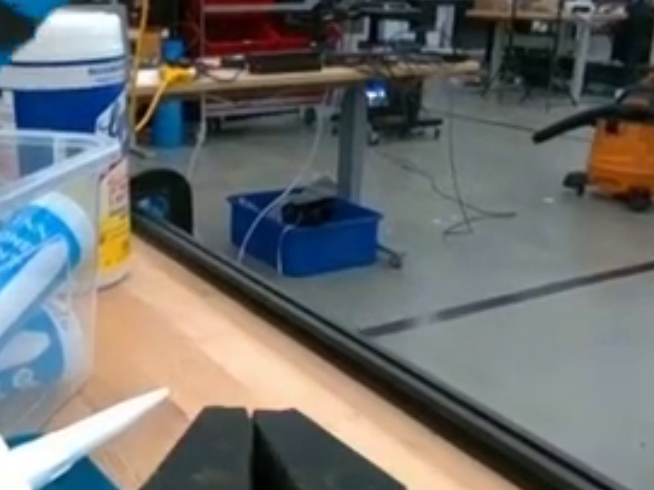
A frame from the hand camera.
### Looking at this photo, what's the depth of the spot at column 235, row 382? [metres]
0.48

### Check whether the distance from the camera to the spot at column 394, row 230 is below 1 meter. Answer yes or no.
no

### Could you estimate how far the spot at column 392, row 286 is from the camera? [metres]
2.85

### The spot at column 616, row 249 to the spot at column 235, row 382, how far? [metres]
3.10

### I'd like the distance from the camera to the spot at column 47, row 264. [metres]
0.37

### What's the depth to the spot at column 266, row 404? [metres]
0.45

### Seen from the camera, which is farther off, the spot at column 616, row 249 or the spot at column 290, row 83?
spot at column 616, row 249

